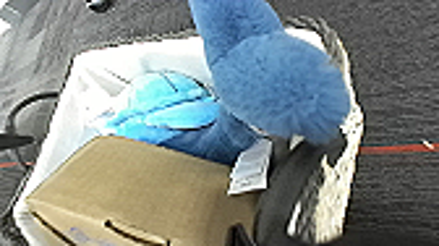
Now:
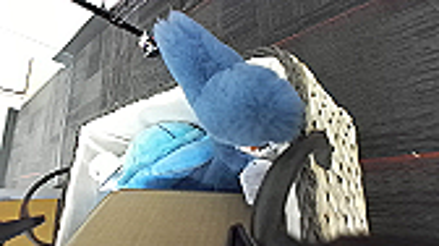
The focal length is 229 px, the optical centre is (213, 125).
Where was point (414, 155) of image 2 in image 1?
[426, 145]
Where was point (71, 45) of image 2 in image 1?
[17, 1]
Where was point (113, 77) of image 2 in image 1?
[54, 37]
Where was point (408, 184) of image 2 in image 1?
[415, 189]
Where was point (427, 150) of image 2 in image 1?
out of view
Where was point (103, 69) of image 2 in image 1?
[46, 28]
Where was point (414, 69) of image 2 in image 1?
[435, 11]
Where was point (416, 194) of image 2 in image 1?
[428, 208]
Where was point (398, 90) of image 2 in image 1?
[408, 42]
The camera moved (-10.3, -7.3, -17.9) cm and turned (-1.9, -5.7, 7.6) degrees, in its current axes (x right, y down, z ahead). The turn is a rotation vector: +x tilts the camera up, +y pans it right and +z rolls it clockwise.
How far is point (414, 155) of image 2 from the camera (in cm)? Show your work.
In image 1: (426, 145)
Lens distortion: small
Corrected for the turn = (426, 145) rotated by (1.9, 5.7, -7.6) degrees = (473, 106)
Shift in x = 473 - 414 = 59 px
Pixels from centre = 473 - 213 = 260 px
Depth = (focal length * move right - pixels from centre * move ahead) / shift = (229 * (-10.3) - 260 * (-17.9)) / 59 = (-2358.7 - (-4654)) / 59 = 2295.3 / 59 = 38.9 cm
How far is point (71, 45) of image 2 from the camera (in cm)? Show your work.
In image 1: (17, 1)
Lens distortion: small
Corrected for the turn = (17, 1) rotated by (1.9, 5.7, -7.6) degrees = (37, 25)
Shift in x = 37 - 71 = -34 px
Pixels from centre = 37 - 213 = -176 px
Depth = (focal length * move right - pixels from centre * move ahead) / shift = (229 * (-10.3) - (-176) * (-17.9)) / (-34) = (-2358.7 - 3150.4) / (-34) = -5509.1 / (-34) = 162.0 cm
